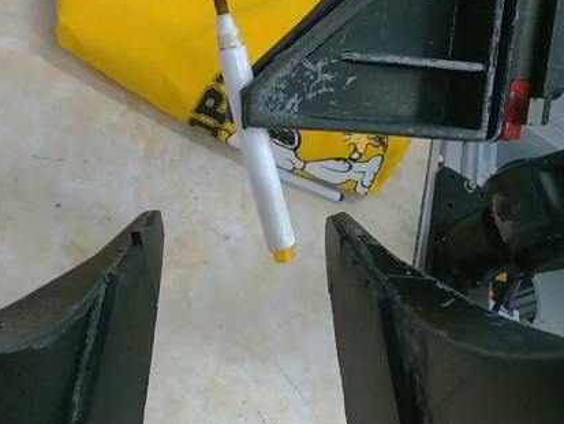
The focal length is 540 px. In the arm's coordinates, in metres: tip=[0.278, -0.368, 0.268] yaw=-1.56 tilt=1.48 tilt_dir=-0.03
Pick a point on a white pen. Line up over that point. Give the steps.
White pen: at (238, 74)
Going straight down, the gripper lands at: (107, 391)
Offset right in the picture ≈ -0.009 m (measured in the arm's xy plane; from this camera angle, the point appears right of the landing spot)
Offset up in the picture ≈ 0.042 m
Picture right, in the arm's axes = (cos(yaw), sin(yaw)) = (cos(-1.56), sin(-1.56)) = (0.011, -1.000)
Picture up, in the arm's axes = (-sin(yaw), cos(yaw)) = (1.000, 0.011)
Move = offset right × picture right + offset up × picture up = -0.009 × (0.011, -1.000) + 0.042 × (1.000, 0.011) = (0.042, 0.009) m
Goal = tip + move = (0.278, -0.368) + (0.042, 0.009) = (0.320, -0.359) m
Distance to move = √(0.042² + 0.009²) = 0.043 m
Lined up before the move (within 0.02 m)? 0.043 ≥ 0.02, so no
